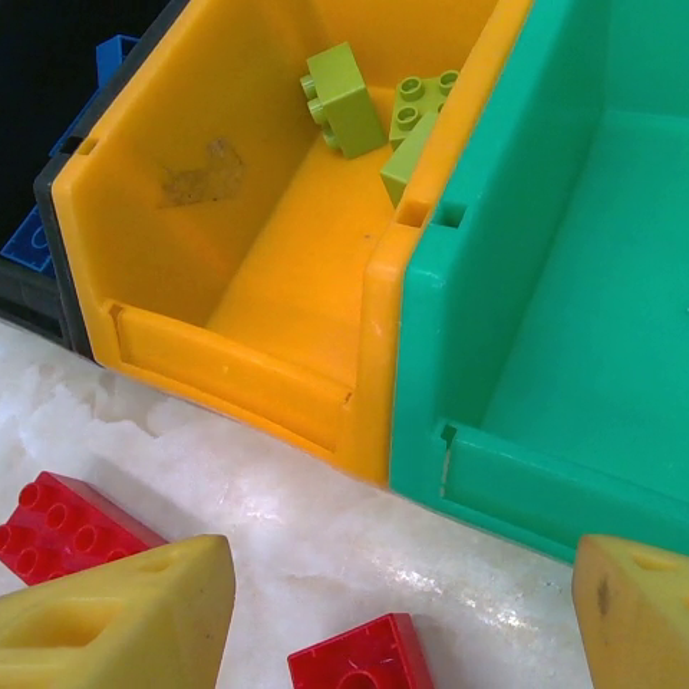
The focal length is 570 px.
Q1. The red lego located at (63, 530) doesn't move. Which way, right or left, does the orange-yellow bin located at (238, 254) need to travel in the image to reach it?
A1. left

Q2. The orange-yellow bin located at (238, 254) doesn't move. Which direction in the frame, up or down, does the lime green lego located at (340, 106) have to travel to reach it?
A2. down

Q3. The direction from the red lego located at (63, 530) to the orange-yellow bin located at (238, 254) in the image: down or up?
A3. up

Q4. Which horizontal direction in the frame leads the lime green lego located at (340, 106) to the red lego located at (63, 530)?
A4. left

Q5. Does the gripper undershoot the lime green lego located at (340, 106) with its fingertips when it advances 40 cm in its pointing direction?
A5. no

